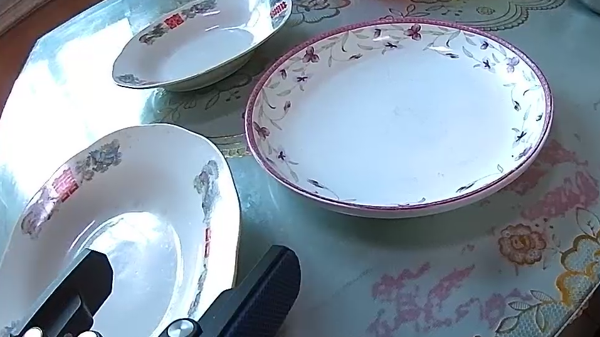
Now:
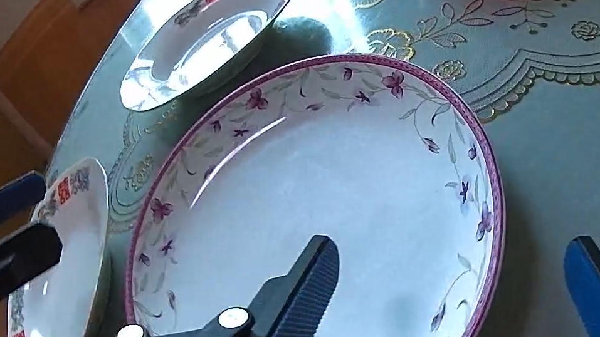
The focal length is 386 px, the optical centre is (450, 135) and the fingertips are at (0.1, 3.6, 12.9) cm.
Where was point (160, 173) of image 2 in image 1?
[249, 106]
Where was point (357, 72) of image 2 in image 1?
[384, 31]
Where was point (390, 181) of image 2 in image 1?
[436, 78]
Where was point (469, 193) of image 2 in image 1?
[491, 63]
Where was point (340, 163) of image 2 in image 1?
[397, 76]
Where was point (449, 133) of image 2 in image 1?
[462, 46]
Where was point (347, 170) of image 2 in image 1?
[405, 78]
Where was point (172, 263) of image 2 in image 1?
[293, 164]
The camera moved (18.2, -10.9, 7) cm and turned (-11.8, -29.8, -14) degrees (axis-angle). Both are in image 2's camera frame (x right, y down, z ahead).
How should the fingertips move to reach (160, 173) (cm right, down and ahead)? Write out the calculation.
In image 1: (249, 106)
Lens distortion: too large to triangulate
Depth ≈ 18.1 cm
Right of the camera ≈ -17.3 cm
Down from the camera ≈ 2.3 cm
Offset = (right, down, depth) - fingertips = (-17.3, 2.3, 18.1) - (0.1, 3.6, 12.9) = (-17.4, -1.3, 5.2) cm
Would closing now pinch that exact spot? no
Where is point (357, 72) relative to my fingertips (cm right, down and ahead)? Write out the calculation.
In image 1: (384, 31)
Lens distortion: small
With the camera's turn undone = (384, 31) rotated by (11.8, 29.8, 14) degrees = (637, -61)
Parallax in x = 637 - 357 = 280 px
Pixels from centre = 637 - 450 = 187 px
Depth = (focal length · move right - pixels from centre · move ahead) / parallax = (386 · 18.2 - 187 · 7) / 280 = (7025.2 - 1309) / 280 = 5716.2 / 280 = 20.4 cm
Right of the camera ≈ -5.1 cm
Down from the camera ≈ -3.4 cm
Offset = (right, down, depth) - fingertips = (-5.1, -3.4, 20.4) - (0.1, 3.6, 12.9) = (-5.2, -7.0, 7.5) cm
Would closing now pinch that exact spot? no
